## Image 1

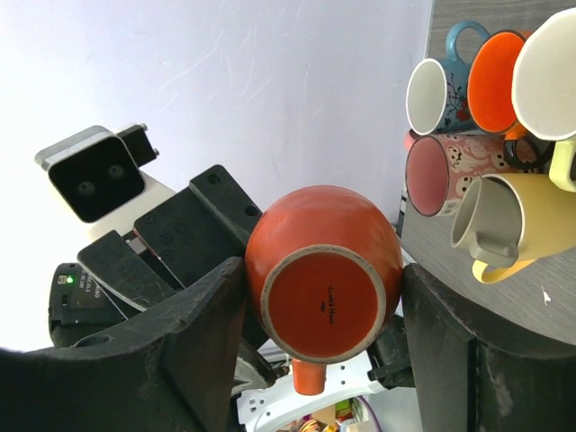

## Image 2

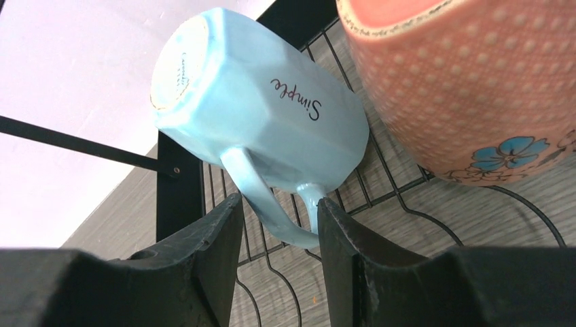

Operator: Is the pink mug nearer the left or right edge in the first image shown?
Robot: Right.
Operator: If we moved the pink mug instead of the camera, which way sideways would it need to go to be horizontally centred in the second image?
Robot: Left.
